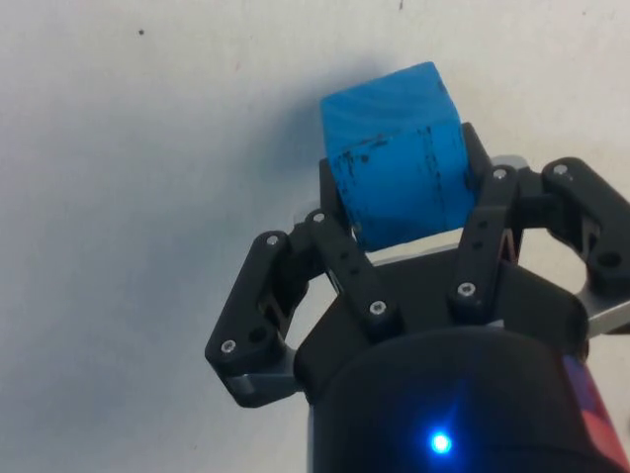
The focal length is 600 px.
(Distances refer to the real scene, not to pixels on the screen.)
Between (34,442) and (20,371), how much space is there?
6.8 centimetres

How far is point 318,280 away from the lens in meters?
0.349

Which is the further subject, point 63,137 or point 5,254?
point 5,254

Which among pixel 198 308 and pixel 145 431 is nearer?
pixel 198 308

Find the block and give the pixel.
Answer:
(398, 167)

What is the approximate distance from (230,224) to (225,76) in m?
0.080

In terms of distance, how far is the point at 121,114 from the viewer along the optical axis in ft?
0.934

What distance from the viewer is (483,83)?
0.953 feet

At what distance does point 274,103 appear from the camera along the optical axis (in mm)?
287

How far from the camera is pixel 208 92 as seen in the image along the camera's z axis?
11.11 inches

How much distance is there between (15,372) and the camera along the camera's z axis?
370 mm

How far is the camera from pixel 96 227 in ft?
1.042

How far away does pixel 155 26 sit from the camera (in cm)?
26.4

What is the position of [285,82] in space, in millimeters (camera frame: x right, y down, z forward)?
(-14, -72, 282)

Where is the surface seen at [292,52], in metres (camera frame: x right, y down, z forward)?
(-0.010, -0.083, 0.275)

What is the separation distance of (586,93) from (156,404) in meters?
0.313

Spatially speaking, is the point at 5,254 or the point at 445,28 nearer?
the point at 445,28

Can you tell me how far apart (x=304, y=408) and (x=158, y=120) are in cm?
22.0
